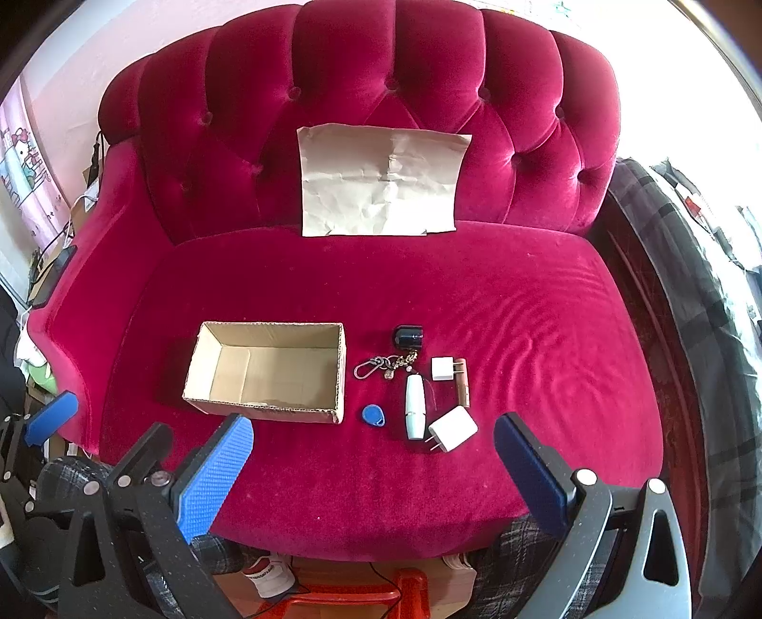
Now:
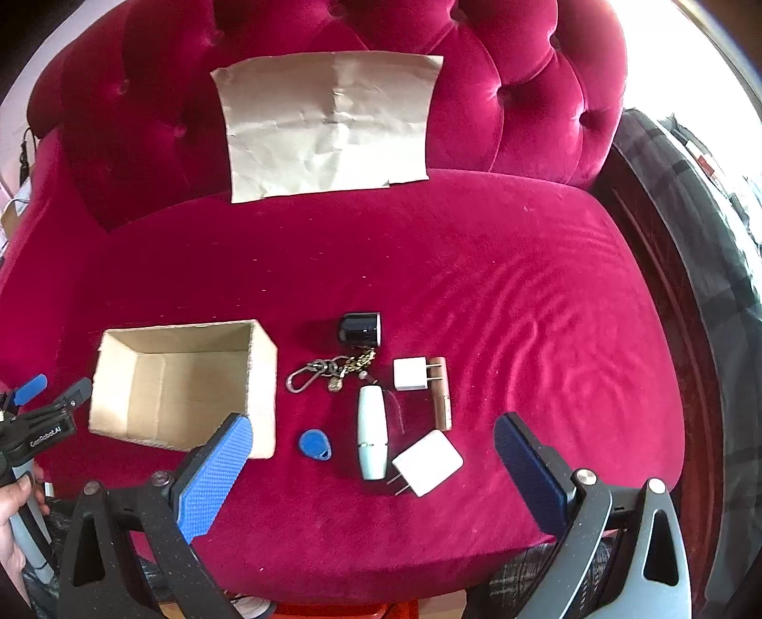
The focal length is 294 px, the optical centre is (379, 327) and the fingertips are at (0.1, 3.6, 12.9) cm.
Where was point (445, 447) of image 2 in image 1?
[466, 417]
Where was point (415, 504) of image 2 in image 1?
[442, 461]
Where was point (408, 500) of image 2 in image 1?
[438, 457]
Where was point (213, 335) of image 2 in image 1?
[300, 334]
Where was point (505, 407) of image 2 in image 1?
[507, 398]
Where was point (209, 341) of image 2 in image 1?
[292, 339]
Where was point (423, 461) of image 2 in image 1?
[449, 427]
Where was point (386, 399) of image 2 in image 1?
[425, 385]
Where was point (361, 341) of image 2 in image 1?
[410, 345]
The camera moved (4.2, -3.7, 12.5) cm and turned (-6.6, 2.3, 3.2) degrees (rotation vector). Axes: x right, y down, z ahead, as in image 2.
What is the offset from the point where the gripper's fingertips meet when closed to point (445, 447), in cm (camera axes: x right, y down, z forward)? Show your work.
In image 1: (466, 417)
Lens distortion: small
Without the rotation = (466, 417) rotated by (6.6, -2.3, -3.2) degrees = (455, 376)
Parallax in y = 376 − 447 = -71 px
Pixels from centre = 376 − 327 = 49 px
Depth = (focal length × move down − pixels from centre × move ahead) / parallax = (294 × (-3.7) − 49 × 12.5) / (-71) = (-1087.8 − 612.5) / (-71) = -1700.3 / (-71) = 23.9 cm
Right of the camera ≈ 5.8 cm
Down from the camera ≈ 10.6 cm
From the fingertips = (right, down, depth) − fingertips = (5.8, 10.6, 23.9) − (0.1, 3.6, 12.9) = (5.7, 7.0, 11.0) cm
Between the fingers? no
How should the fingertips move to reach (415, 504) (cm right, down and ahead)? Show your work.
In image 1: (442, 461)
Lens distortion: too large to triangulate
Depth ≈ 23.1 cm
Right of the camera ≈ 3.2 cm
Down from the camera ≈ 16.1 cm
From the fingertips = (right, down, depth) − fingertips = (3.2, 16.1, 23.1) − (0.1, 3.6, 12.9) = (3.1, 12.5, 10.2) cm
Between the fingers? no
